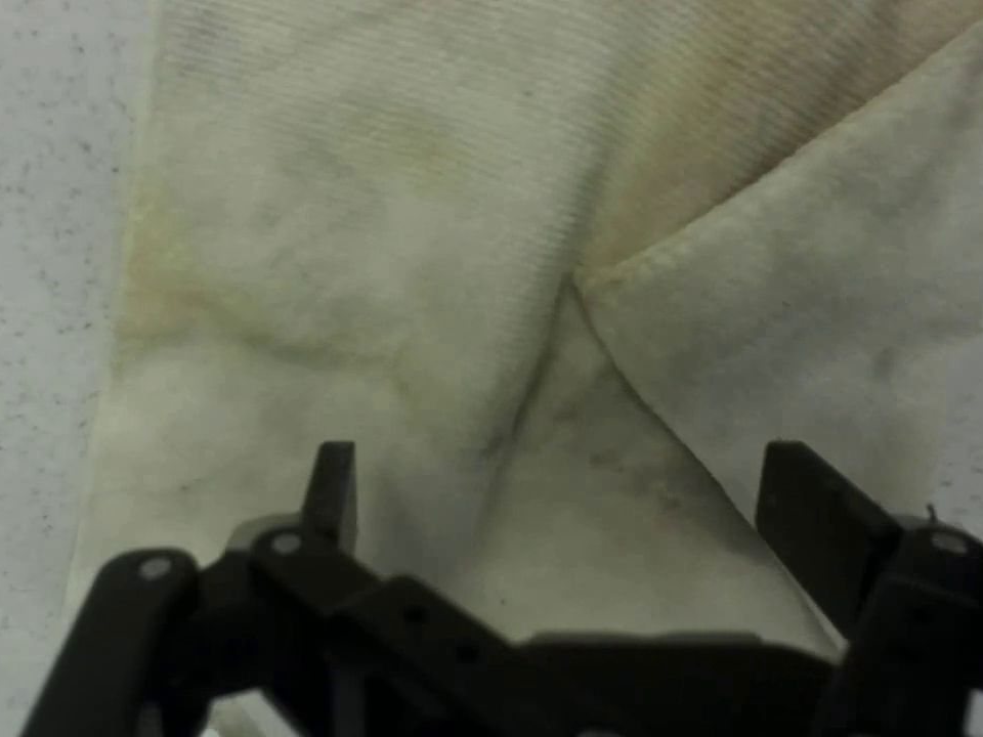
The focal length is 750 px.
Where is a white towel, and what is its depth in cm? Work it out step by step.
Pixel: (626, 218)
Endpoints: (122, 283), (978, 328)
Size in pixels = √((978 - 122)² + (328 - 283)²) = 857 px
Physical size ≈ 20.2 cm
Depth = focal length · physical size / size in pixels = 750 · 20.2 / 857 = 17.7 cm
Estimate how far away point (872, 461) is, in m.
0.194
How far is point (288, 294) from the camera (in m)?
0.182
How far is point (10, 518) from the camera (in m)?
0.224
